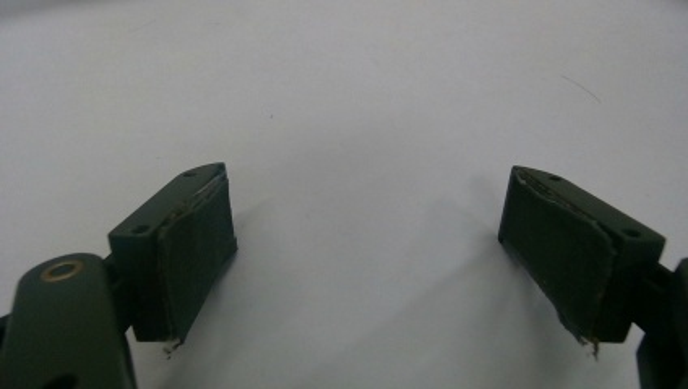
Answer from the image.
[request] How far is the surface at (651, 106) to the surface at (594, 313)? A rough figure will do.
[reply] Close to 0.12 m.
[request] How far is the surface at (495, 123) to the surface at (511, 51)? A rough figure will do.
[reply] Close to 0.05 m.
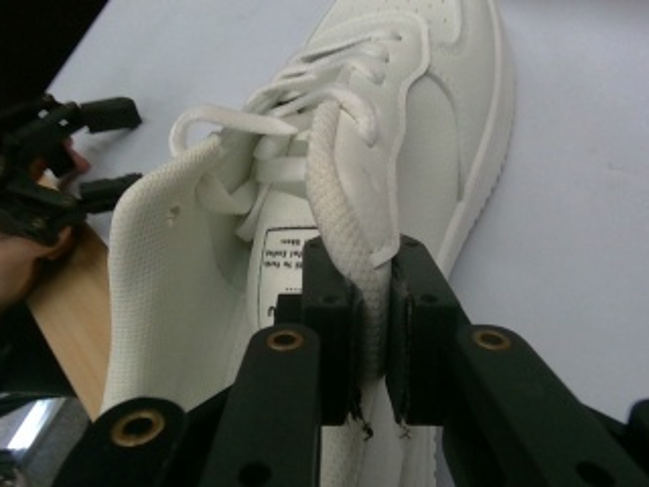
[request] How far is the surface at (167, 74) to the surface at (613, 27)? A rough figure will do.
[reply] Close to 0.30 m.
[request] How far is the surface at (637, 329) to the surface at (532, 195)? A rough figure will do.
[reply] Close to 0.06 m.
